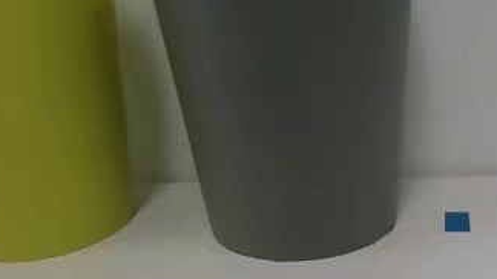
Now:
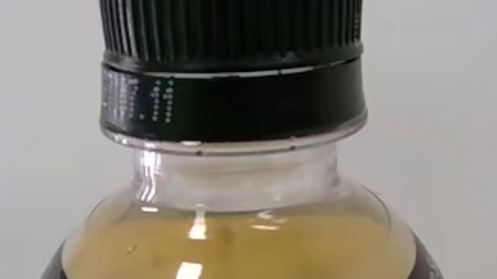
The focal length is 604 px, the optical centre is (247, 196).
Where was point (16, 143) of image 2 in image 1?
out of view
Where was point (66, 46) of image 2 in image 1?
out of view
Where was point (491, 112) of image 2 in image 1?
out of view
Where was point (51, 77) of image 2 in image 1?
out of view
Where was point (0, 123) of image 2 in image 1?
out of view
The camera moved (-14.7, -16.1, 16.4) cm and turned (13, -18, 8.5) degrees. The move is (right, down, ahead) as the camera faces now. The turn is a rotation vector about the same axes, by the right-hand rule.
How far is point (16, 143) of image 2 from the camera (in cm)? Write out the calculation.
Same point in image 1: out of view, so can't triangulate
Depth ≈ 66.0 cm
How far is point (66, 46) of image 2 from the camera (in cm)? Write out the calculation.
Same point in image 1: out of view, so can't triangulate
Depth ≈ 58.8 cm
